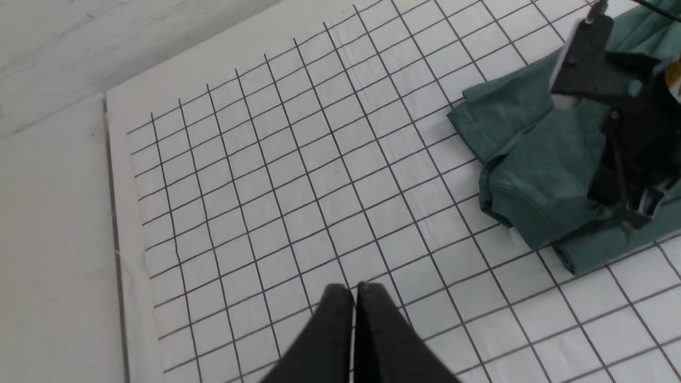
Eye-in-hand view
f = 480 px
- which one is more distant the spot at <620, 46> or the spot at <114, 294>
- The spot at <114, 294> is further away.
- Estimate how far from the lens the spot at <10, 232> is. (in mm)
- Its depth is about 724 mm.
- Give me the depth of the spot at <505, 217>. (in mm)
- Estimated at 477 mm.
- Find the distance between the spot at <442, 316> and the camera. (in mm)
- Estimated at 476 mm.
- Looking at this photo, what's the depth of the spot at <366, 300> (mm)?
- The spot at <366, 300> sits about 107 mm away.
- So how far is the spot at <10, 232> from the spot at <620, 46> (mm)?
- It's about 849 mm.
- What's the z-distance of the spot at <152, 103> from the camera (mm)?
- 721 mm from the camera.
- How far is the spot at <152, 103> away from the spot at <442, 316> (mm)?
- Somewhere around 522 mm.
